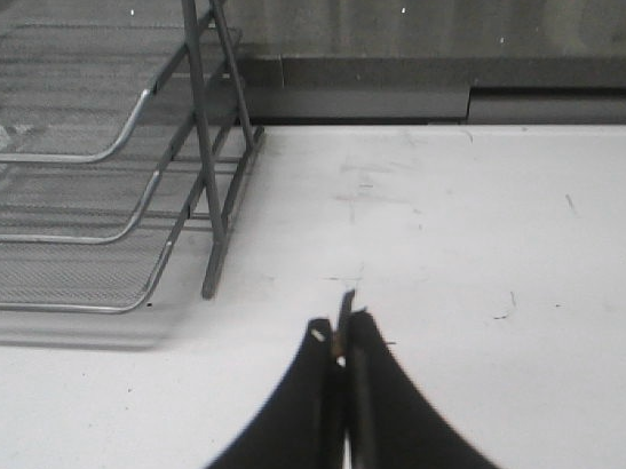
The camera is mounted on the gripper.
What about the rack near (103, 133), within 70 centimeters of the jaw tips?
Yes

